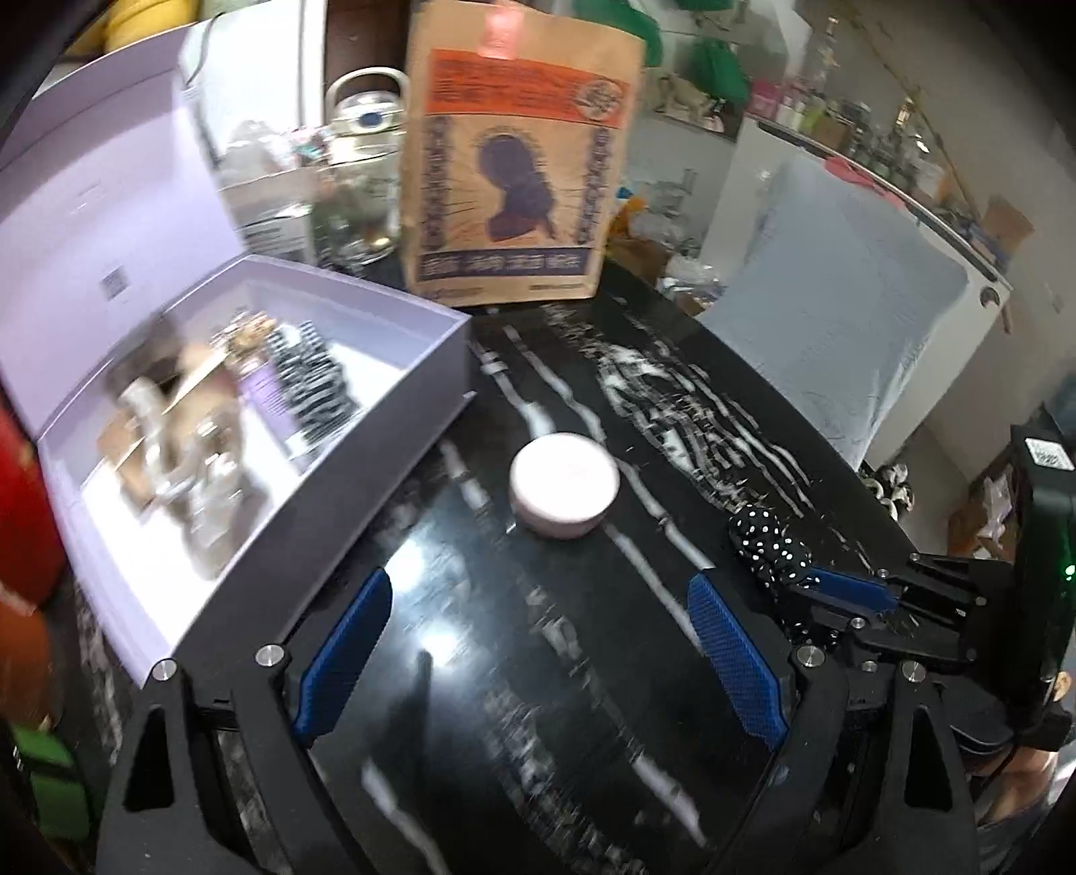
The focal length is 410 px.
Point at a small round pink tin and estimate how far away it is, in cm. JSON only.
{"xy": [565, 486], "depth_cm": 19.0}
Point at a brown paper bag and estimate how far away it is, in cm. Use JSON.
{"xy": [518, 169], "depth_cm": 23.0}
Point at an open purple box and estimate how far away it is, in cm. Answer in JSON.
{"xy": [377, 431], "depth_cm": 16.7}
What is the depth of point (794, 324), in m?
0.642
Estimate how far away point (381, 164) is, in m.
0.325
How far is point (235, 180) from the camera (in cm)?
25.5
